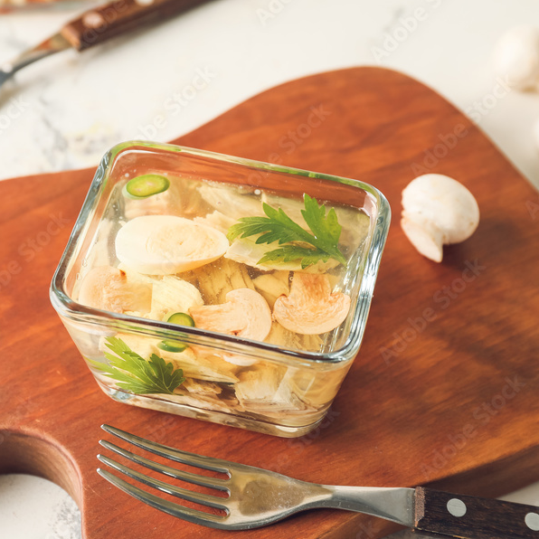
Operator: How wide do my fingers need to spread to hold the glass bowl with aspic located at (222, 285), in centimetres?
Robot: Around 11.4 centimetres across.
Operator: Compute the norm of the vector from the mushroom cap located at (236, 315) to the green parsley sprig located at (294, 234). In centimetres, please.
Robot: I'd say 4.1 centimetres.
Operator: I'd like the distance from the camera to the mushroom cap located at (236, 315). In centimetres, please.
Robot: Looks like 43.2 centimetres.
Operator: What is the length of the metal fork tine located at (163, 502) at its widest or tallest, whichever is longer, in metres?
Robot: around 0.052 metres
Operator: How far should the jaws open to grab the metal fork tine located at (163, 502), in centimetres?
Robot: roughly 0.4 centimetres
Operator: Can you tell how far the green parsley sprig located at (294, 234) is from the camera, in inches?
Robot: 17.7 inches, roughly.
